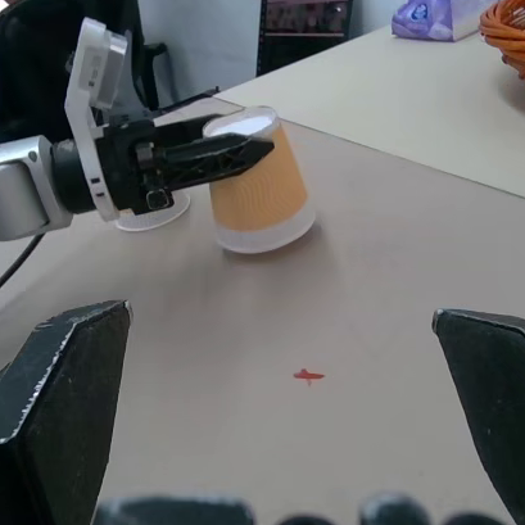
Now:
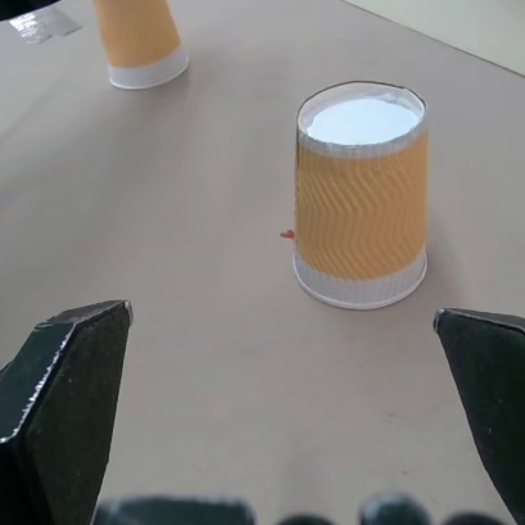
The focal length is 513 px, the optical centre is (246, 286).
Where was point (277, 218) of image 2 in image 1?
[289, 355]
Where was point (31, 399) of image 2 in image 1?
on the gripper
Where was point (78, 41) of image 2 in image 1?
hidden
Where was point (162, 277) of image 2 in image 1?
[175, 428]
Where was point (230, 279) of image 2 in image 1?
[245, 425]
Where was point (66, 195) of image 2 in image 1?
hidden
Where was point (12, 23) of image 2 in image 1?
hidden
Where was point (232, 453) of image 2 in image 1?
out of view
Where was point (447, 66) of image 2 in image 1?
[436, 188]
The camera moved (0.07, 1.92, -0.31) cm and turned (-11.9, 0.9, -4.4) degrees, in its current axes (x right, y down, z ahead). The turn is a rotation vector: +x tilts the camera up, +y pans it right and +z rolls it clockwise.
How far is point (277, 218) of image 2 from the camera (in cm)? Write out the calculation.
Match in image 1: (289, 355)
Lens distortion: small
Without the rotation = (289, 355) rotated by (11.9, -0.9, 4.4) degrees = (279, 251)
Parallax in y = 251 - 218 = 33 px
Pixels from centre = 251 - 286 = -35 px
Depth = (focal length * move down - pixels from centre * move ahead) / parallax = (513 * 1.92 - (-35) * (-0.31)) / 33 = (984.96 - 10.85) / 33 = 974.11 / 33 = 29.5 cm
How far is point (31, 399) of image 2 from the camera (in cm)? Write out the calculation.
Match in image 1: it moves with the camera, so can't triangulate
Estimated depth: about 6.1 cm
